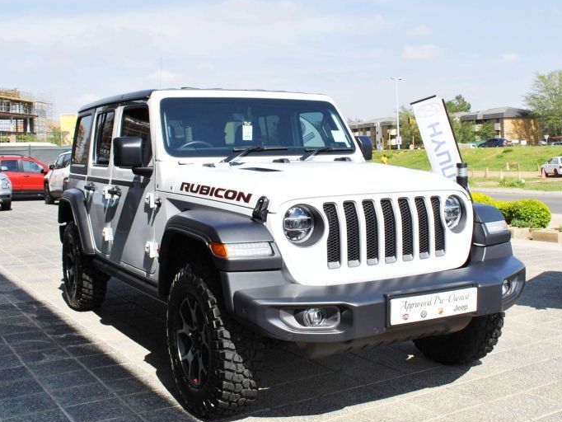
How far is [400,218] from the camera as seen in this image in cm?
404

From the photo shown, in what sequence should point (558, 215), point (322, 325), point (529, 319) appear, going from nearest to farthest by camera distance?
point (322, 325)
point (529, 319)
point (558, 215)

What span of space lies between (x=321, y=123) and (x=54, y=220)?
12.9 metres

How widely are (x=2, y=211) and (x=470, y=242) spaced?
18196mm

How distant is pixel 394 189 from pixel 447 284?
2.01 feet

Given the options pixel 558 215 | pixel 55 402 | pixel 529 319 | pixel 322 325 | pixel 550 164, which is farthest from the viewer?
pixel 550 164

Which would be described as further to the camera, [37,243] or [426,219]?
[37,243]

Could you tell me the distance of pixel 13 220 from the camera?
1731cm

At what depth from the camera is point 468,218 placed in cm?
434

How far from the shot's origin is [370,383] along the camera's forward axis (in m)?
4.71

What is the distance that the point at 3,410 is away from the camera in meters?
4.28

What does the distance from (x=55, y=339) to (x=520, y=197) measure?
23639 mm

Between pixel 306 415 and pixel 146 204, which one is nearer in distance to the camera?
pixel 306 415

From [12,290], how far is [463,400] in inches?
227

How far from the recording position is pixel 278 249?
3.75 metres

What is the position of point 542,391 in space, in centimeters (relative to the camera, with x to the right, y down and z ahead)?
(166, 115, 447)

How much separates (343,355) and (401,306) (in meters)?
1.76

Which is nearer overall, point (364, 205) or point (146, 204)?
point (364, 205)

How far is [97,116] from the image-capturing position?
21.1ft

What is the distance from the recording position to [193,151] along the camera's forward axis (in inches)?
196

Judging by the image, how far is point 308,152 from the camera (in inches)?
209

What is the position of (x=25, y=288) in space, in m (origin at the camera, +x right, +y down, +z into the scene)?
(-3.05, 0.93, 8.31)

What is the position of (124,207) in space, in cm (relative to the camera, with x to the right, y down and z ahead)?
(-123, -3, 552)
